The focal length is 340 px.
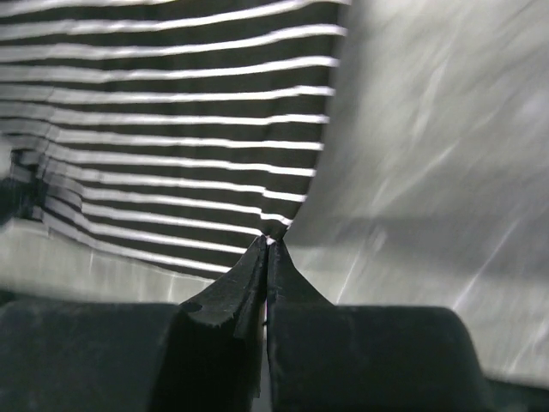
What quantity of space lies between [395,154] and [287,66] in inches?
2.31

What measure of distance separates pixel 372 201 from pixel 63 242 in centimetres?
23.4

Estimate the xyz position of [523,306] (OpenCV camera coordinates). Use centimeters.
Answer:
(10.8, 4.6, 14.8)

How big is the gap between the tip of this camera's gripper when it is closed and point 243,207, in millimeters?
36

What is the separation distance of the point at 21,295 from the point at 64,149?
19.5 cm

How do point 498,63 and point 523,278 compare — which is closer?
point 498,63

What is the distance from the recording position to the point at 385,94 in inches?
5.27

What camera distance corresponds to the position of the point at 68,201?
0.221 m

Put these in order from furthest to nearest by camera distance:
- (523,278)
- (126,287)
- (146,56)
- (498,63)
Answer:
(126,287)
(146,56)
(523,278)
(498,63)

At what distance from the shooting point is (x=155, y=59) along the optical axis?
0.163 meters

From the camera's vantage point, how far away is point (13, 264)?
29.7cm

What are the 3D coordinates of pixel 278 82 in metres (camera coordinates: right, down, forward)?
(-0.001, -0.053, 0.147)

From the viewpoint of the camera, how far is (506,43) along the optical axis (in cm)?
11.4

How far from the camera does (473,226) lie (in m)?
0.142

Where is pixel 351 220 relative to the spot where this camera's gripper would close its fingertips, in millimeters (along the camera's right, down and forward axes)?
(39, -11, 12)

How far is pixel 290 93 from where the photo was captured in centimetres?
14.6

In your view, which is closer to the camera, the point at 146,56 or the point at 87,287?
the point at 146,56

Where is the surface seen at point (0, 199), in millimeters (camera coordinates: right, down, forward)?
(-165, -3, 196)

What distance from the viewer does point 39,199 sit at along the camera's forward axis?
0.735 feet

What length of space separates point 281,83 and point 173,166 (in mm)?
77

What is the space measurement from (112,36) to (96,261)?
0.161 meters

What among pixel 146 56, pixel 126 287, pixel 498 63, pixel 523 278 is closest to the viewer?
pixel 498 63

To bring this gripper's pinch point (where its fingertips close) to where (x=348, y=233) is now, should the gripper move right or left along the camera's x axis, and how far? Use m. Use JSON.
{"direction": "right", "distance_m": 0.038}

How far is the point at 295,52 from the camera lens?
0.138m

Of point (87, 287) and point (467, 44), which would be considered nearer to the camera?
point (467, 44)

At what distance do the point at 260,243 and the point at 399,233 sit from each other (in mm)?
66

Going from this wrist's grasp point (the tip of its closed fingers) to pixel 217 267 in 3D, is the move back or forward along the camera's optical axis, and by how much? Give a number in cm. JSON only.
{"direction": "forward", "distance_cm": 5.2}
